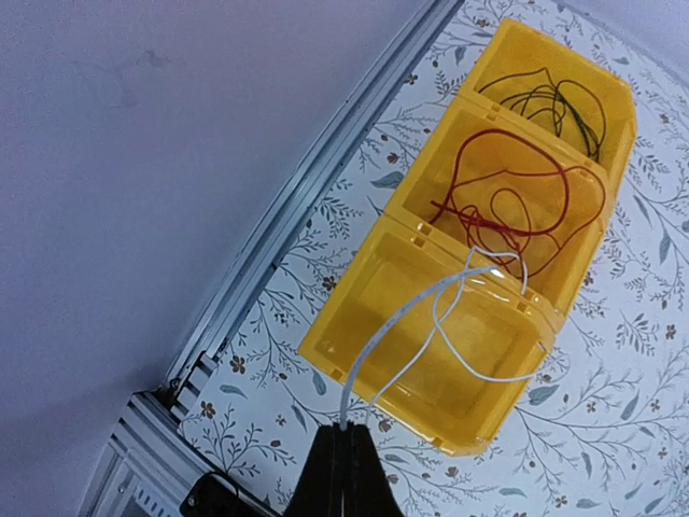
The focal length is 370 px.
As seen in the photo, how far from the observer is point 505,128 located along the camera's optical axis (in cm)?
26.1

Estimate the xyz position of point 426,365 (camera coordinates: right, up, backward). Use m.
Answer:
(0.077, -0.100, -0.312)

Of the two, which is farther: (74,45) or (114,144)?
(114,144)

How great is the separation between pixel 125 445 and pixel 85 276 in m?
0.26

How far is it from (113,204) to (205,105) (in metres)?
0.10

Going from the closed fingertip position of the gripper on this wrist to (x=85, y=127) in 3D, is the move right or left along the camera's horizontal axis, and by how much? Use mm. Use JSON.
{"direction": "left", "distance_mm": 147}

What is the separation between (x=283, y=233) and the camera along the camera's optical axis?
1.233ft

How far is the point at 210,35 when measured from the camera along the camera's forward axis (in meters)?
0.20

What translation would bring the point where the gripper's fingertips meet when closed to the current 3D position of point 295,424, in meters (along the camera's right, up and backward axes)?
(-0.044, -0.113, -0.231)

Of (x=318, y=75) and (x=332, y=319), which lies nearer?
(x=332, y=319)

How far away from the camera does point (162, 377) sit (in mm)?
398

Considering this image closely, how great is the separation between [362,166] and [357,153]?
15 mm

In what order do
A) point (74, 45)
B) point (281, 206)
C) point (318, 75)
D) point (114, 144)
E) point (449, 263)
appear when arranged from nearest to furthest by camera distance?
1. point (74, 45)
2. point (114, 144)
3. point (449, 263)
4. point (318, 75)
5. point (281, 206)

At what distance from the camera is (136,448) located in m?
0.35

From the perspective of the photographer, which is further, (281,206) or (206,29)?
(281,206)

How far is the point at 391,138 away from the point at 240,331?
245 millimetres

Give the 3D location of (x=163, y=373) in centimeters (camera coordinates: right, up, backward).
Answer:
(-21.8, -14.7, -39.7)

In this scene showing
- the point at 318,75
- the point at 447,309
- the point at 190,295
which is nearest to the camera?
the point at 447,309

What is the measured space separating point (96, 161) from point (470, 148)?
28.9 cm

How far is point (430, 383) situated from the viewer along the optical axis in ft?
1.01

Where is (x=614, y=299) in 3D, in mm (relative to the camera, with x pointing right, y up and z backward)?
(270, -46, -293)

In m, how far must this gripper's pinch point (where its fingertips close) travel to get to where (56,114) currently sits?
0.20

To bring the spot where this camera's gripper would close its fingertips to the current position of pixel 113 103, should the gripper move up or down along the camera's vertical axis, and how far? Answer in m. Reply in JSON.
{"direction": "up", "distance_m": 0.140}

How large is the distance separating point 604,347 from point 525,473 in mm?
144

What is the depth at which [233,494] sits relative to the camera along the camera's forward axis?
0.32 meters

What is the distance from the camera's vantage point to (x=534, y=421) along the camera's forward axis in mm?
288

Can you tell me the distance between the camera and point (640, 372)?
0.27 meters
